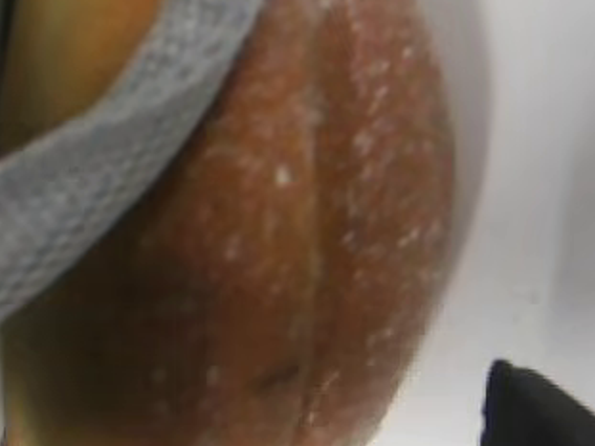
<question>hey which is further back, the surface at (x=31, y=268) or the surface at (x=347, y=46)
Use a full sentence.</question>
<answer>Checking the surface at (x=31, y=268) against the surface at (x=347, y=46), the farther from the camera turns out to be the surface at (x=347, y=46).</answer>
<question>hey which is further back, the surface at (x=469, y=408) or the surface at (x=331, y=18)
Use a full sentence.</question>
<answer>Checking the surface at (x=469, y=408) against the surface at (x=331, y=18), the farther from the camera turns out to be the surface at (x=469, y=408).</answer>
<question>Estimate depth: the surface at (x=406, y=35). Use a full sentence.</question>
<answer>From the viewpoint of this photo, the surface at (x=406, y=35) is 5.2 inches away.</answer>
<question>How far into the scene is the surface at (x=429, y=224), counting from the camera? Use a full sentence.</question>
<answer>The surface at (x=429, y=224) has a depth from the camera of 5.2 inches.</answer>
